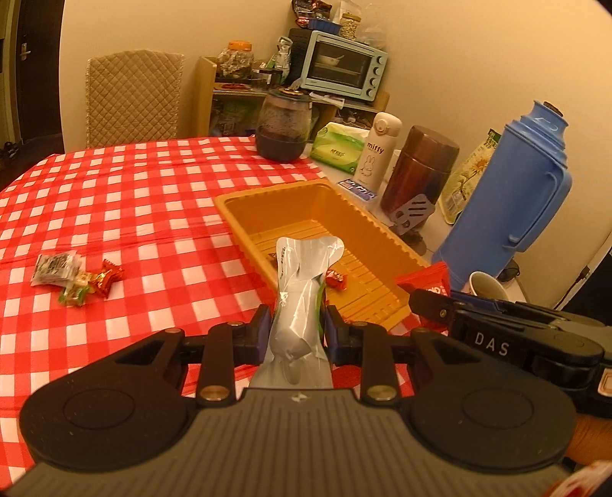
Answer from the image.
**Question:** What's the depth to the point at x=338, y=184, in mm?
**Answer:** 585 millimetres

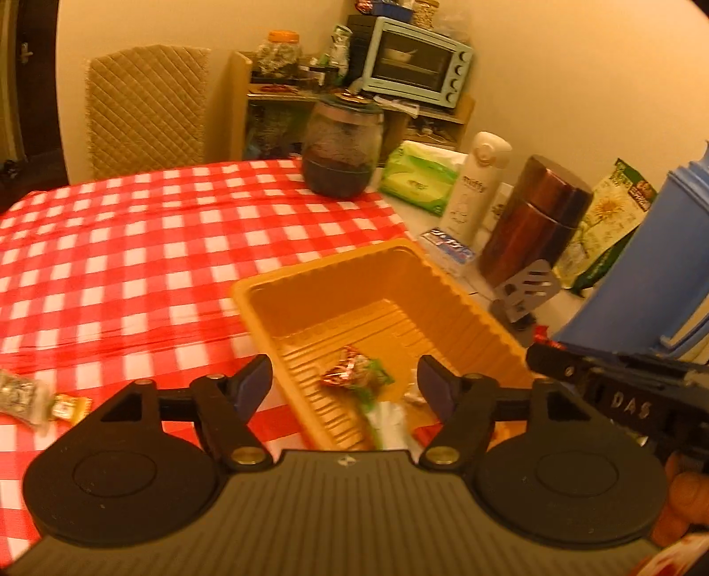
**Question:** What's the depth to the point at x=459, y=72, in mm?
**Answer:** 1084 millimetres

